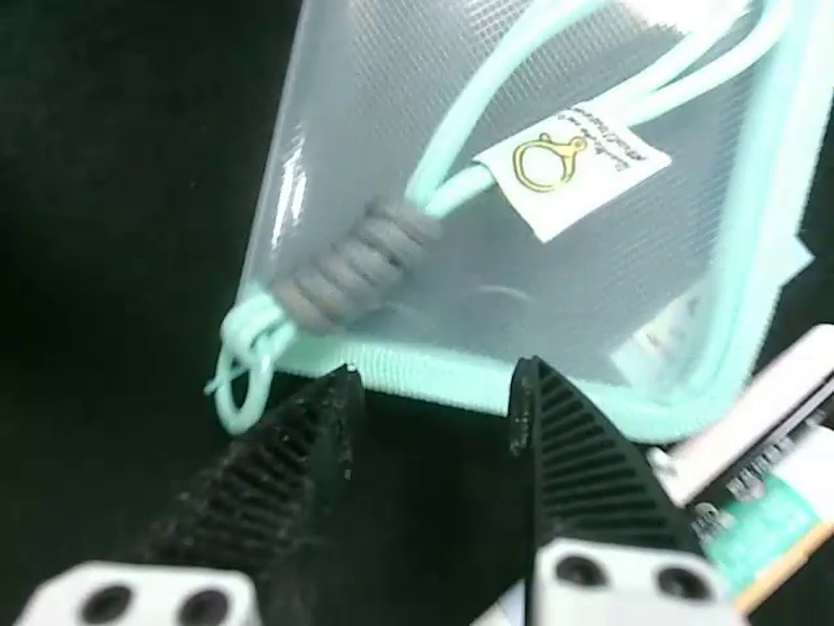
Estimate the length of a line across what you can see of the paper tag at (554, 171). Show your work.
Actual span: about 3.5 cm
Opposite edges: (509, 200), (625, 127)
Apparent span = sqrt((625 - 509)^2 + (200 - 127)^2) = 137 px
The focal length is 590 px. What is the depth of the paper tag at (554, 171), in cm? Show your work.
Depth = focal length * actual span / apparent span = 590 * 3.5 / 137 = 15.1 cm
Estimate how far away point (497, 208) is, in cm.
16.4
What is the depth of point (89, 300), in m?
0.154
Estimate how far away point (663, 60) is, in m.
0.160
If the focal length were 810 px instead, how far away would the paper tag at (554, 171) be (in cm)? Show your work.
Depth = focal length * actual span / apparent span = 810 * 3.5 / 137 = 20.7 cm
